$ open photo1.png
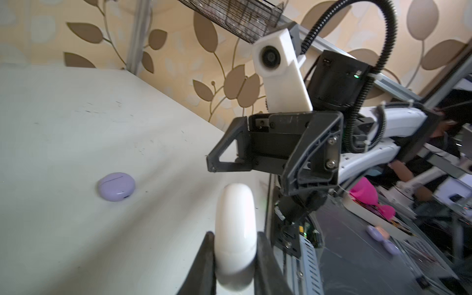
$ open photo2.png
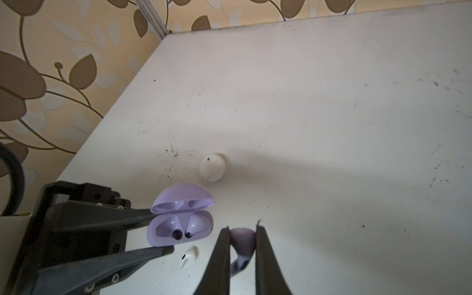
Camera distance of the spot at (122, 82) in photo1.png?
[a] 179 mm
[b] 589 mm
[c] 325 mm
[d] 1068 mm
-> b
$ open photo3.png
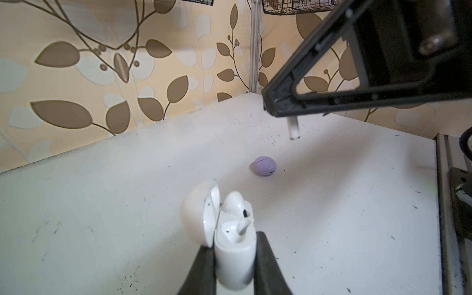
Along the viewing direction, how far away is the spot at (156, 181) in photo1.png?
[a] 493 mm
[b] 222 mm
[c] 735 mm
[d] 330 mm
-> d
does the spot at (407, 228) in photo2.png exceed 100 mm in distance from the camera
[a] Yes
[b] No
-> a
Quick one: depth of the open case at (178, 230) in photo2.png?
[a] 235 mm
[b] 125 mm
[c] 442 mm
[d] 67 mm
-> b
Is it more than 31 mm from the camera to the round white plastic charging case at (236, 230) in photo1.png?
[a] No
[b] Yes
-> b
